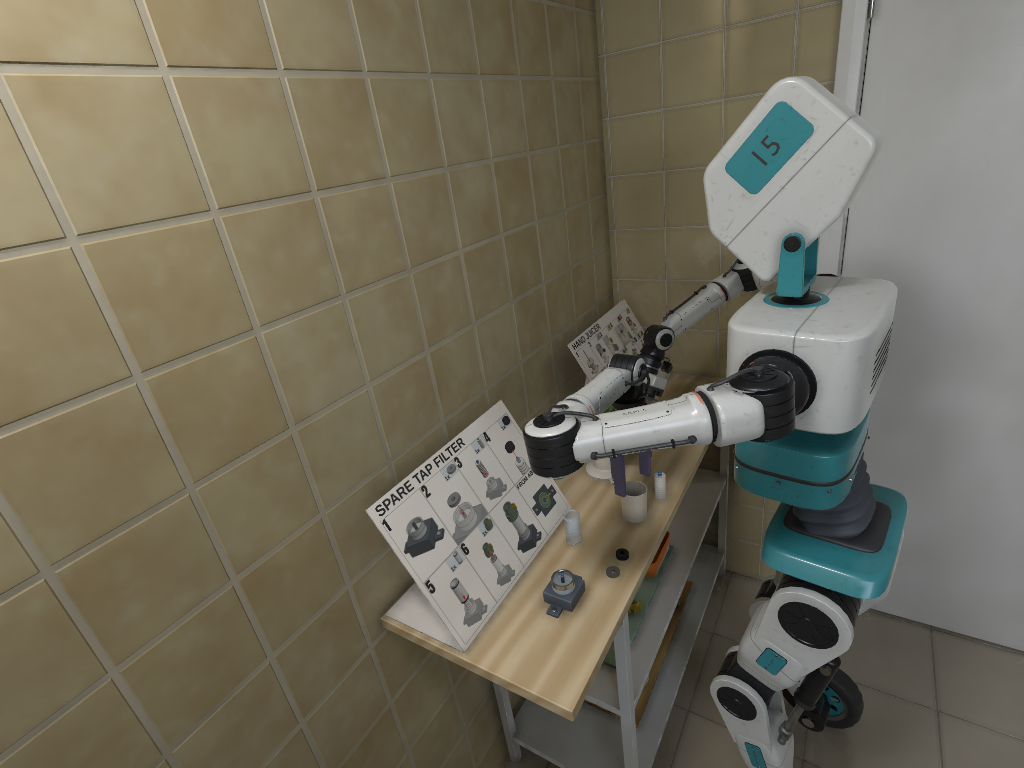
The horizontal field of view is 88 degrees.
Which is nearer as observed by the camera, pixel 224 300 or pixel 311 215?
pixel 224 300

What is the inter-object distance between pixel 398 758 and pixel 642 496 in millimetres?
754

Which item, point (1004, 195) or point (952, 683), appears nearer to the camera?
point (1004, 195)

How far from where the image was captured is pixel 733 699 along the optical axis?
1.159 metres

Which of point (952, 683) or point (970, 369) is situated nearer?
point (970, 369)

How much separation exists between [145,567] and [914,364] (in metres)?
1.749

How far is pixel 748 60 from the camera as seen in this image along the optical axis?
4.402 feet

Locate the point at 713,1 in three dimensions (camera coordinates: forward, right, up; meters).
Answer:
(1.329, 0.505, 0.959)

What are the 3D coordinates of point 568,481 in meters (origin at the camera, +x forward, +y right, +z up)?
(1.330, 0.142, -0.245)

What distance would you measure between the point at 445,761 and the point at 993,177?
1.854 metres

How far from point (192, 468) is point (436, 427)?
486 mm

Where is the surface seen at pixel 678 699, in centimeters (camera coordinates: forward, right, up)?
(162.2, 50.9, -96.5)

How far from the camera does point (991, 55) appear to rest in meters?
1.121

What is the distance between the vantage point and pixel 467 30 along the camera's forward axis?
104.3 centimetres

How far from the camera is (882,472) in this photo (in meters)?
1.594

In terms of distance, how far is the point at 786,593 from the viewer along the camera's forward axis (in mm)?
957

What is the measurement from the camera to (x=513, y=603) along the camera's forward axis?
1.003 m

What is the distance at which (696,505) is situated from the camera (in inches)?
67.77

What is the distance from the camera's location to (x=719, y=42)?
135.8 centimetres

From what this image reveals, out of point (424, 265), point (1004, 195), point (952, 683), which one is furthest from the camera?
point (952, 683)

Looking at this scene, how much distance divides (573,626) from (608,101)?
1.414 metres

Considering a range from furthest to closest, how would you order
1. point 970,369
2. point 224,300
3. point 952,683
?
point 952,683
point 970,369
point 224,300

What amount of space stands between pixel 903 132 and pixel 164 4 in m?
1.473
